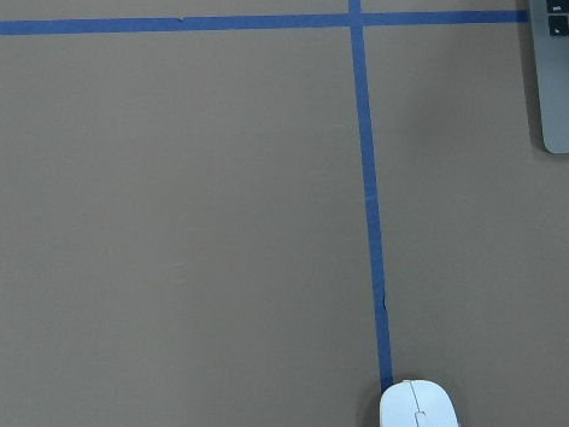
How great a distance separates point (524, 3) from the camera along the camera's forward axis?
1.507ft

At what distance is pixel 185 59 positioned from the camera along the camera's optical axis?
0.40 m

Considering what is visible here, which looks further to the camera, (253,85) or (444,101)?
(444,101)

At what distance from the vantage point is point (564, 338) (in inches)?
18.27

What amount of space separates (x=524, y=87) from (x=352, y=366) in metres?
0.26

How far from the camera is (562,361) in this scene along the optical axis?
46.3 centimetres

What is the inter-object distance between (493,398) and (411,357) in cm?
7.4

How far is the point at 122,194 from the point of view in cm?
39.0

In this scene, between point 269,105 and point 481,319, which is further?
point 481,319

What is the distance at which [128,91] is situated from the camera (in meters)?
0.39

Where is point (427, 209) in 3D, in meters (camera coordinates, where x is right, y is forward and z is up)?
(0.109, 0.440, 0.004)

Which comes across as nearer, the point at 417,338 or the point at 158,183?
the point at 158,183

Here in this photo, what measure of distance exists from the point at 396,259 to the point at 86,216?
0.23 metres

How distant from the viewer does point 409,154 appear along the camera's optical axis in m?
0.44

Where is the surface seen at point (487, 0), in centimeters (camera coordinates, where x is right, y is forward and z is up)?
(16.2, 45.2, 17.0)

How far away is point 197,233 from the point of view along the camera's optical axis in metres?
0.40

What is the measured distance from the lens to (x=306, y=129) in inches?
16.51

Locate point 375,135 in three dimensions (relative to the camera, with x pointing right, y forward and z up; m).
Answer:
(0.069, 0.431, 0.060)

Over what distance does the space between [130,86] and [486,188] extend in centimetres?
28.3

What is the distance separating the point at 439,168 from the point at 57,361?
1.030 feet
